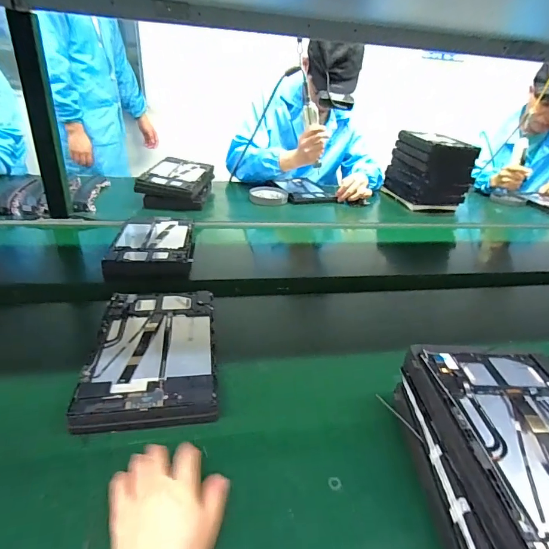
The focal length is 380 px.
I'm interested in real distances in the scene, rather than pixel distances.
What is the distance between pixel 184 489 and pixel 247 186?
1075 mm

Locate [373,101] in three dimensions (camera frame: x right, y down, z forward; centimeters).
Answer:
(44.1, -77.4, 170.5)

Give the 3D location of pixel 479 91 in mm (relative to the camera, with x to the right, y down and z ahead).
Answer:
(789, -705, 1458)

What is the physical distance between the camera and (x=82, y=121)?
1.54m

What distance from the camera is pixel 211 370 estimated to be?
45.2 centimetres

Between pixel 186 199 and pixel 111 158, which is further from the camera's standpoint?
pixel 111 158

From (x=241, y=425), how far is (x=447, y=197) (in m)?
1.01

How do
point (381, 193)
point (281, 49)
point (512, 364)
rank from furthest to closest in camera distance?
point (281, 49)
point (381, 193)
point (512, 364)

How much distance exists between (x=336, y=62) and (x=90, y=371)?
3.353ft

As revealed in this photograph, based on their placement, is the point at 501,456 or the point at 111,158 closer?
the point at 501,456

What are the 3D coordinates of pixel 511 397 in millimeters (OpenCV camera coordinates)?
(221, 115, 347)

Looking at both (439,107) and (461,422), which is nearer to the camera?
(461,422)

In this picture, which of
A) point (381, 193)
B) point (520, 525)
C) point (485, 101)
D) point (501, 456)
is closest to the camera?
point (520, 525)

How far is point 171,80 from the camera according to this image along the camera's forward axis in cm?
185.7

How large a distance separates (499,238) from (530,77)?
57.2 centimetres

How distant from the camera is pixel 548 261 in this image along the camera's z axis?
1522 millimetres

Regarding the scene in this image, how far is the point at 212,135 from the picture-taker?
1877 millimetres

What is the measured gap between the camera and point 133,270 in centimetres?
71.3

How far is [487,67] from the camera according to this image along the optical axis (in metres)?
1.41

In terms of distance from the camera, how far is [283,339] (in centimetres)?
95.6

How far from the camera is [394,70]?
5.284 feet

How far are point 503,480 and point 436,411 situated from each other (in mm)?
81

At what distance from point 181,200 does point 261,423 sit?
736 mm
